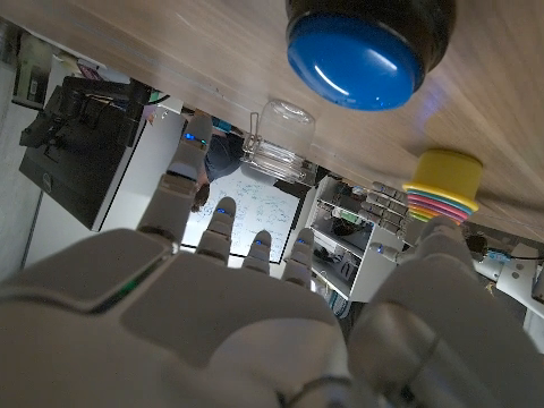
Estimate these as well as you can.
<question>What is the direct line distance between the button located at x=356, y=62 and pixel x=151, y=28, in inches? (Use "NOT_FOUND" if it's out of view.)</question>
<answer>10.1</answer>
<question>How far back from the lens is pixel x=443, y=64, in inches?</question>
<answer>5.6</answer>
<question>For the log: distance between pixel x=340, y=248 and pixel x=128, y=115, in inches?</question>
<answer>85.4</answer>
